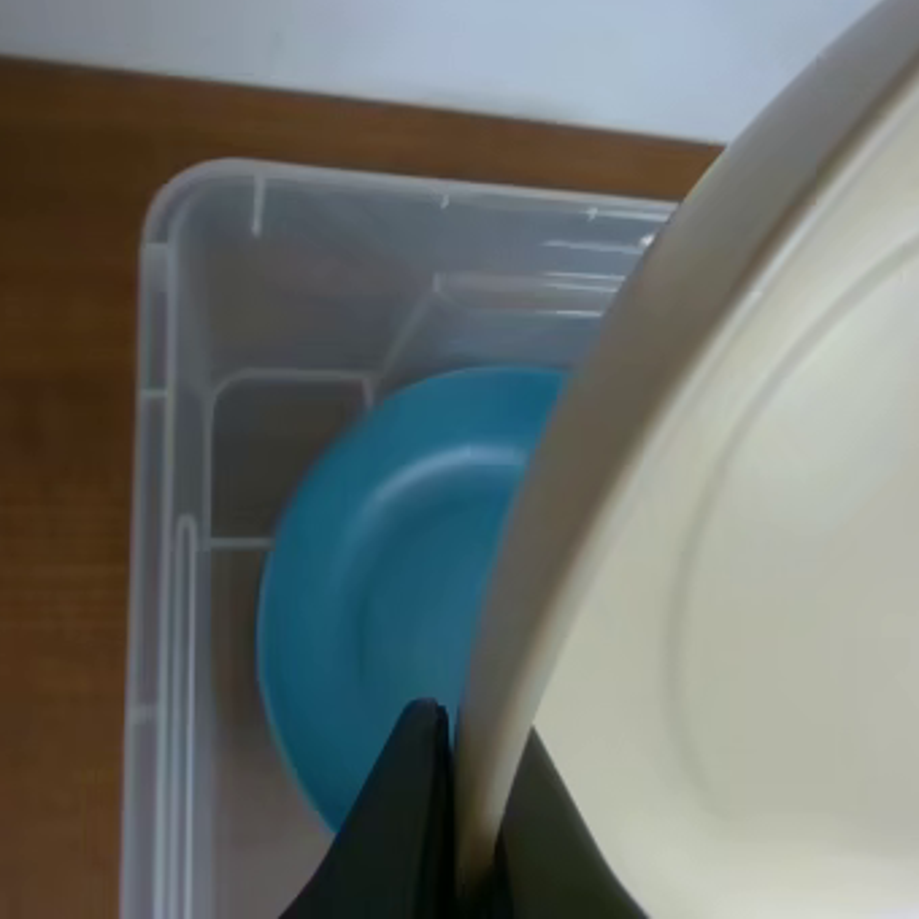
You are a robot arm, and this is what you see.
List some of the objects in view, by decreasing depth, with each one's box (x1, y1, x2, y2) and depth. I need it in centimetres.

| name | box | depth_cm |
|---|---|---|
| blue bowl | [257, 368, 565, 830] | 35.1 |
| clear plastic bin | [122, 162, 673, 919] | 32.2 |

